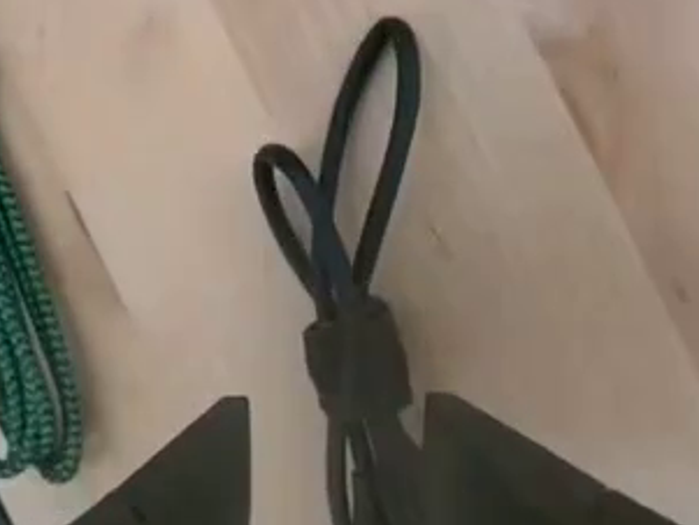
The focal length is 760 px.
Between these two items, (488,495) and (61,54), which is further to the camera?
(61,54)

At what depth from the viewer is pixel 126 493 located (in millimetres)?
70

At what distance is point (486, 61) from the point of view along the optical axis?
0.130 m

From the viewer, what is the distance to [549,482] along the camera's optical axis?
79mm

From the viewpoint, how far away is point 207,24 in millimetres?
142

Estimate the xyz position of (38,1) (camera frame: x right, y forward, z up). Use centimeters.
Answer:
(-6.4, 15.0, 5.3)

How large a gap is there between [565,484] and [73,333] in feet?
0.381

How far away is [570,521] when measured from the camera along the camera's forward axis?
0.229 feet

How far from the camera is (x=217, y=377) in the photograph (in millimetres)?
151

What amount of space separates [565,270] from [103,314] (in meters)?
0.093

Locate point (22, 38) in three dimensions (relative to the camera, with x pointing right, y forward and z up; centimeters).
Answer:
(-6.8, 15.2, 4.7)

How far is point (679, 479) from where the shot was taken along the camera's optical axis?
131 millimetres

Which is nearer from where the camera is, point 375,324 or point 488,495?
point 488,495

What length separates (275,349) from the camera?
0.147 meters

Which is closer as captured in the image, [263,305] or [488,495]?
[488,495]

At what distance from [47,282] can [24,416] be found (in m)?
0.030

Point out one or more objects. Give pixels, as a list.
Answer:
- black bundled cable (347, 342)
